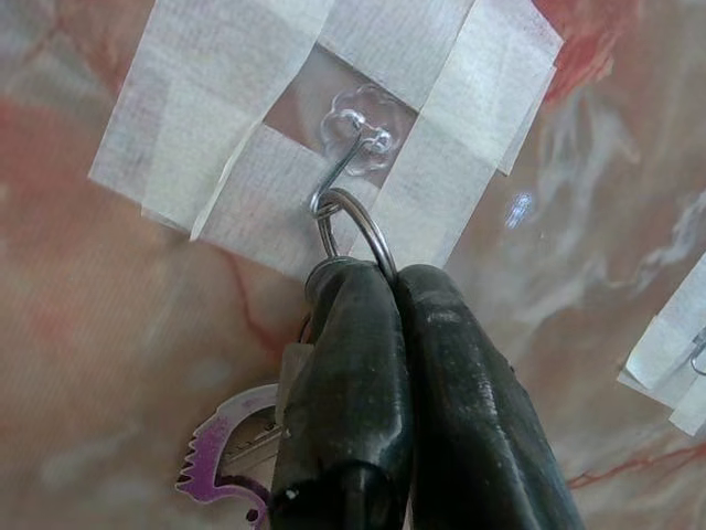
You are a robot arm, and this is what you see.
<question>Camera distance of the spot at pixel (139,195)?</question>
<answer>Approx. 0.106 m</answer>
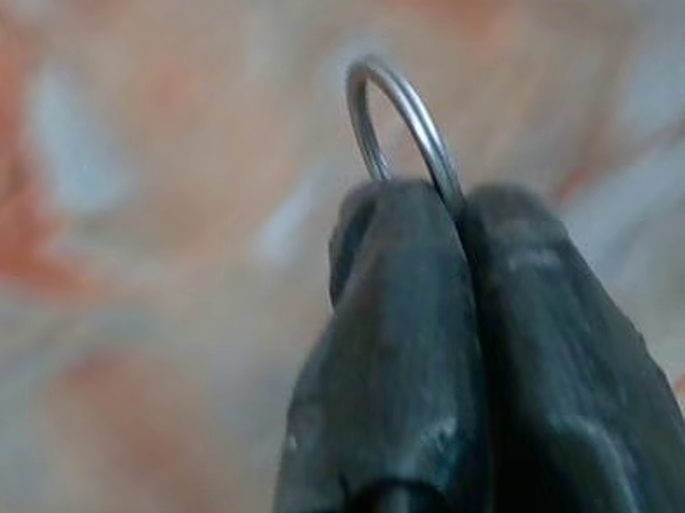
<question>Camera distance of the spot at pixel (32,419)?</question>
<answer>Approx. 0.191 m</answer>
